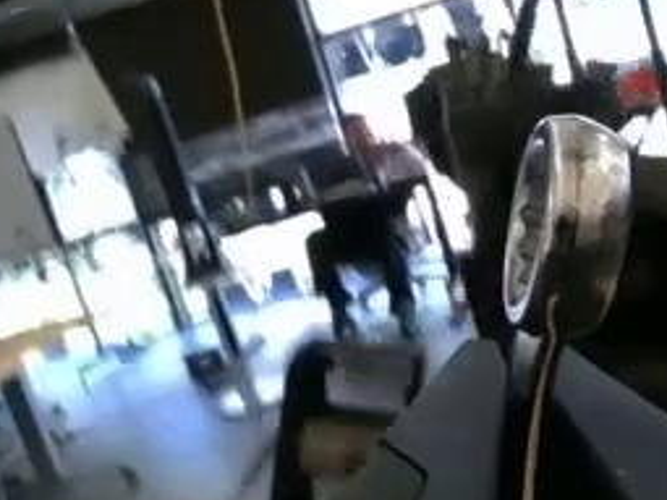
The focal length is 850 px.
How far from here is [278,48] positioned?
4376 mm

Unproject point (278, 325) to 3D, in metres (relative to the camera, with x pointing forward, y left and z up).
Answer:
(4.668, 0.280, -0.409)

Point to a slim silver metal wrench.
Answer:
[561, 221]

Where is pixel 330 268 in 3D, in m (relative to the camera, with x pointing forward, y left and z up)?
(4.508, -0.001, -0.095)

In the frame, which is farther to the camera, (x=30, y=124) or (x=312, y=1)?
(x=30, y=124)

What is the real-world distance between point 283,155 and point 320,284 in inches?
27.52

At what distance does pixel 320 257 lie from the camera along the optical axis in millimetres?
4514

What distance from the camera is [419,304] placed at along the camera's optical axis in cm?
439.8

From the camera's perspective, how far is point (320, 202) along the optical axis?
4.445 metres

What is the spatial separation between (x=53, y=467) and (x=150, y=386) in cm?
95.5

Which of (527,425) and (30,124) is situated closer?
(527,425)

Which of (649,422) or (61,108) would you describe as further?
(61,108)

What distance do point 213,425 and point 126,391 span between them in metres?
1.206

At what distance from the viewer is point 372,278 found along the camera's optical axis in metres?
4.456

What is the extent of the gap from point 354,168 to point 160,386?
5.733ft

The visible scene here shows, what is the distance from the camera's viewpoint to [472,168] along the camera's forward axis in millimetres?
272

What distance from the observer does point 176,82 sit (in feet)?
14.978

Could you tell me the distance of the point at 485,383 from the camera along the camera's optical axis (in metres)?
0.089
